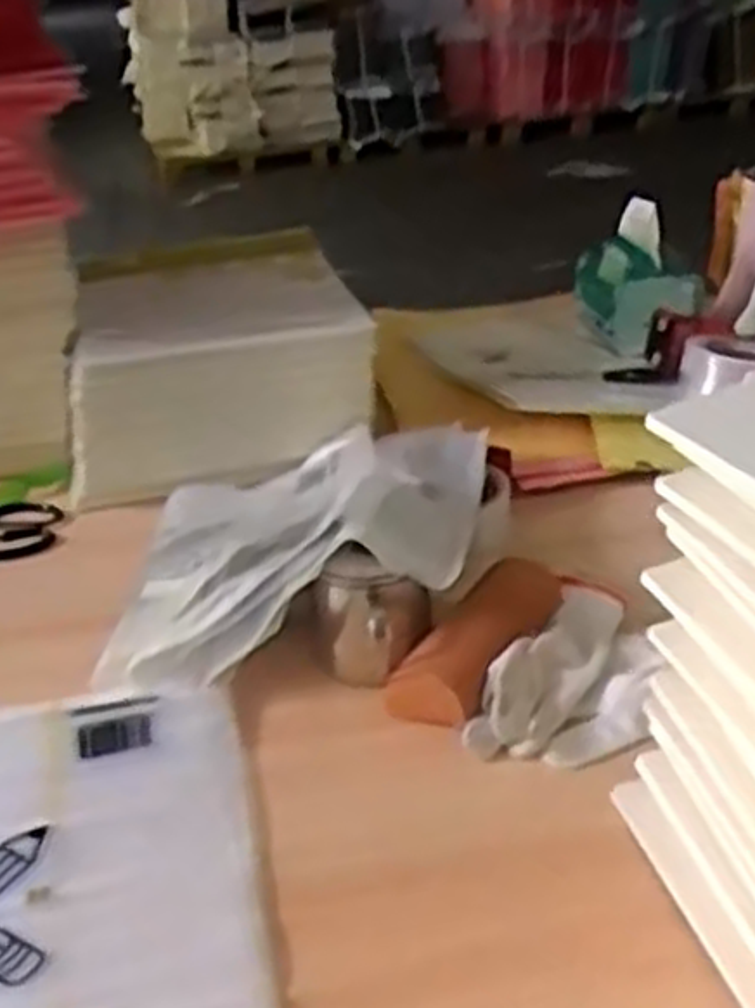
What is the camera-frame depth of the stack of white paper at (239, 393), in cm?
121.9
